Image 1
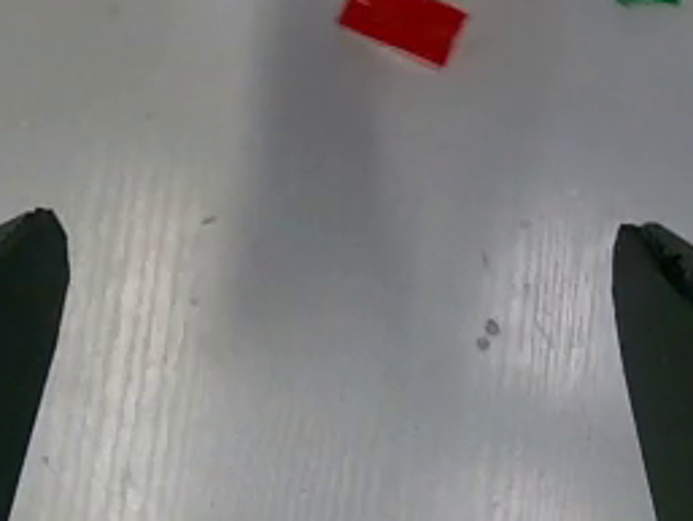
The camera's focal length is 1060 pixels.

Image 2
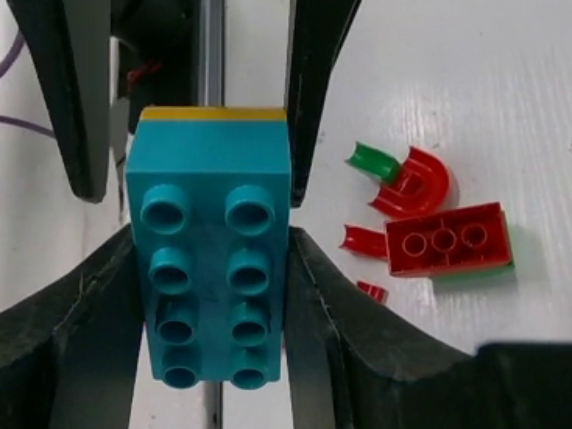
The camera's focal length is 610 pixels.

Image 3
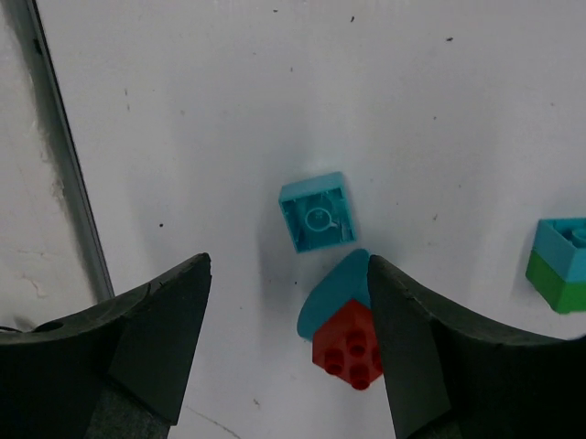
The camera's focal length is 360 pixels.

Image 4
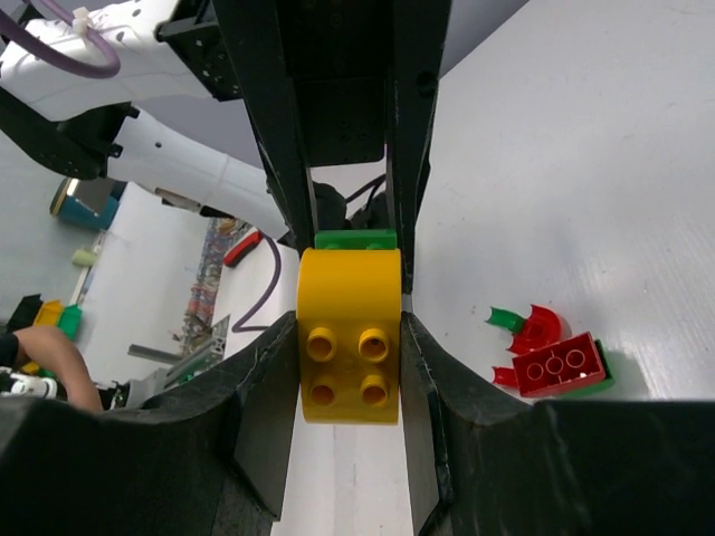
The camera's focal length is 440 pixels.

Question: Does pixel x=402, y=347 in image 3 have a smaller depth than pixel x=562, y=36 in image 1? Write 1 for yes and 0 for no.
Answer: 1

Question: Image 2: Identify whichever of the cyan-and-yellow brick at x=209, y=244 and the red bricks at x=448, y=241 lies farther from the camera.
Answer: the red bricks

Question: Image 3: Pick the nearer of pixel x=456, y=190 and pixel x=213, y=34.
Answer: pixel x=213, y=34

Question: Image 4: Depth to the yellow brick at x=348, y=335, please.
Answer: 13.2 cm

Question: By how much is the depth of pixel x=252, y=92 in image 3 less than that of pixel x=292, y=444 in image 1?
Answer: 13.1 cm

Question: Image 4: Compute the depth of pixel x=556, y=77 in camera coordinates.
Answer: 48.1 cm

